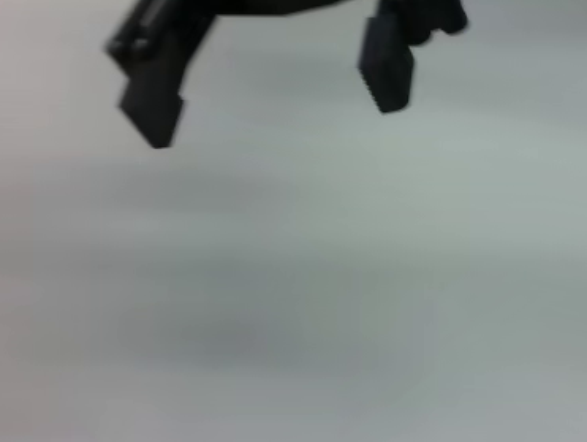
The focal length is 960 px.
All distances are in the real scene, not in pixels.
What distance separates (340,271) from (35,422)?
0.516 ft

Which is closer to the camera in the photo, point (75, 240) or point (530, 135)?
point (75, 240)

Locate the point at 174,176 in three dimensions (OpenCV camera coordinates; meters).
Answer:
(-0.065, -0.024, 0.534)

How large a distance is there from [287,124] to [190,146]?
2.48 inches

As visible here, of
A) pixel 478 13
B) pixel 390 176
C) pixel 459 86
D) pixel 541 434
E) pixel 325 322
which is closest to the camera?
pixel 541 434

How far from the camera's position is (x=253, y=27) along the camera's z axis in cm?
72.1

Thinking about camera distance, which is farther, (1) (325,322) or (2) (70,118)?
(2) (70,118)

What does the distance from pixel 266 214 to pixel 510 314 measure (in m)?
0.14

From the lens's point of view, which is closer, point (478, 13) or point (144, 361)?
point (144, 361)

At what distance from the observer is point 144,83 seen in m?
0.33

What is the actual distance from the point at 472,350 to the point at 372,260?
7.8 cm

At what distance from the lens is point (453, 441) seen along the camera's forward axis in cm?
36.5

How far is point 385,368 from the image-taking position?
401mm

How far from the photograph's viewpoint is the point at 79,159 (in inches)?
21.70

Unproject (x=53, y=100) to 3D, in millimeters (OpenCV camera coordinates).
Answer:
(-150, -75, 614)

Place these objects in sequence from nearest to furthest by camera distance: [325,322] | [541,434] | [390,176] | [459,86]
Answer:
[541,434], [325,322], [390,176], [459,86]

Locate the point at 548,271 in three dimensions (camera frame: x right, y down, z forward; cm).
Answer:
(12.2, 2.4, 45.8)

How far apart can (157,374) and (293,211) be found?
0.453 feet

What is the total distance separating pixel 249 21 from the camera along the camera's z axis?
73.0cm

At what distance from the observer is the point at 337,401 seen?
38.4 cm

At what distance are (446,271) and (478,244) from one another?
0.03 m

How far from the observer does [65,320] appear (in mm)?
428

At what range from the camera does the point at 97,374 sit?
399mm
